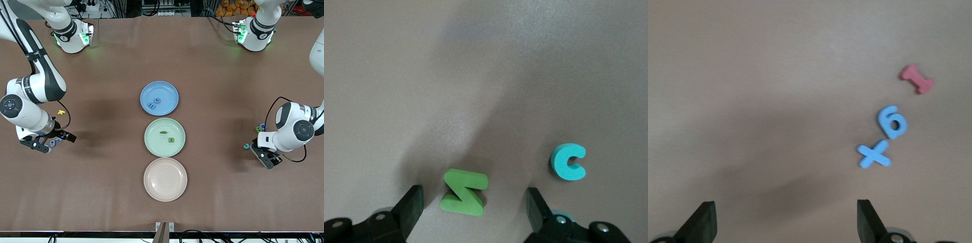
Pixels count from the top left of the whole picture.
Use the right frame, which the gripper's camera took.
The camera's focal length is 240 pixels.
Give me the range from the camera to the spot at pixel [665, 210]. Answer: approximately 26.9 centimeters
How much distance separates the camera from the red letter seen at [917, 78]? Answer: approximately 24.8 centimeters
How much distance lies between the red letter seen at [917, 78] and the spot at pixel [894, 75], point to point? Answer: approximately 2.3 centimeters
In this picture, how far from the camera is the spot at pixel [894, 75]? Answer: approximately 25.3 centimeters
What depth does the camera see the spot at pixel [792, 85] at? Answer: approximately 25.2 centimeters
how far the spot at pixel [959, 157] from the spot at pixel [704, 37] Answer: approximately 30.4 centimeters
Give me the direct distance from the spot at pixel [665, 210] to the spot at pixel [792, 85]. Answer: approximately 20.4 centimeters
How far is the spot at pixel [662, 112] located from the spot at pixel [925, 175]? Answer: approximately 29.8 centimeters
